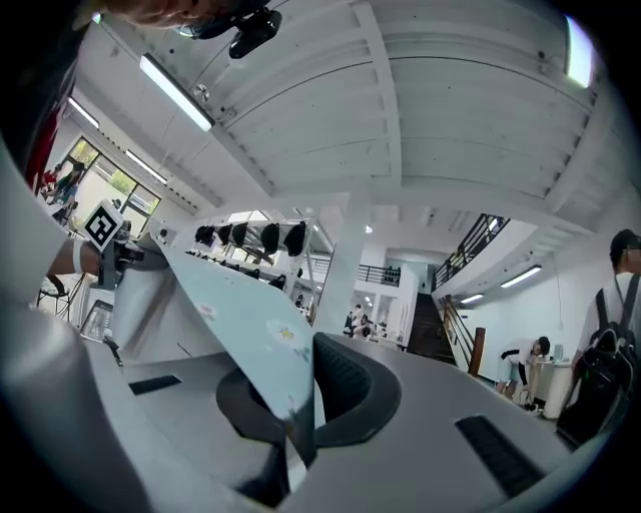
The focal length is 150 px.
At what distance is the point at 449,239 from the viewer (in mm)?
5293

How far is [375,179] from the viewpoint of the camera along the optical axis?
1637 millimetres

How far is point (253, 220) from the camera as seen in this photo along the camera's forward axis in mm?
1378

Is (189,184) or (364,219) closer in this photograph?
(364,219)

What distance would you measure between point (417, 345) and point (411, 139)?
2.932 metres

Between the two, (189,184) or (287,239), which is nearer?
(287,239)

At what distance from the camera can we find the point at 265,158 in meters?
1.807

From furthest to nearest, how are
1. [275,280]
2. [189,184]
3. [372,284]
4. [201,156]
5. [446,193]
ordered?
[372,284] → [189,184] → [201,156] → [446,193] → [275,280]

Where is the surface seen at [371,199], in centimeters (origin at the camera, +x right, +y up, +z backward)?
(59.6, 65.7, -163.1)

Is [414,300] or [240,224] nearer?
[240,224]

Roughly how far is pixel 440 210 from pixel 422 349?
17.055 feet

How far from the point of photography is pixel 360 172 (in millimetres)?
1656

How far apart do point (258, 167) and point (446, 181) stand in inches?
96.23

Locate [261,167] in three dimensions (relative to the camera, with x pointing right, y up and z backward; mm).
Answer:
(-846, 1318, -1972)

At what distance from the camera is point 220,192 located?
9.412 ft

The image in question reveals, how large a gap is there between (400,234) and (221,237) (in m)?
6.769

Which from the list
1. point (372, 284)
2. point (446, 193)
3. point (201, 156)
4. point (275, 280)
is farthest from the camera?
point (372, 284)

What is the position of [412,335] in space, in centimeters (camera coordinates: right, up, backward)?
(174.8, -147.1, -240.7)

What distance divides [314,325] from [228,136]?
94.66 inches

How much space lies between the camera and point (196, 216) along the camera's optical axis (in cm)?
404.9

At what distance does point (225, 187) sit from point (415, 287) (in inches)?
168.98

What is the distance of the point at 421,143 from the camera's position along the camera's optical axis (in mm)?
1070

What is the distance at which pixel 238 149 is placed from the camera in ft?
5.354
